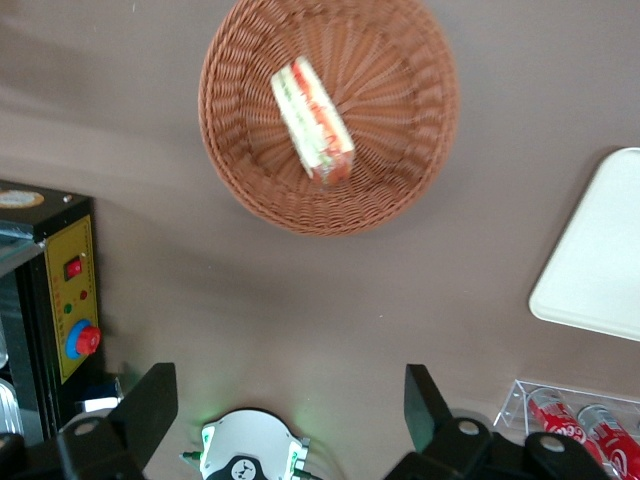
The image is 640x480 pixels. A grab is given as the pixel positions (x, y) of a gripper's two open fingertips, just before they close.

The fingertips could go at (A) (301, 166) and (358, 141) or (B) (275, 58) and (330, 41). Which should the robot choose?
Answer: A

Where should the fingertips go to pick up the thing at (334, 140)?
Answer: [[295, 166], [360, 128]]

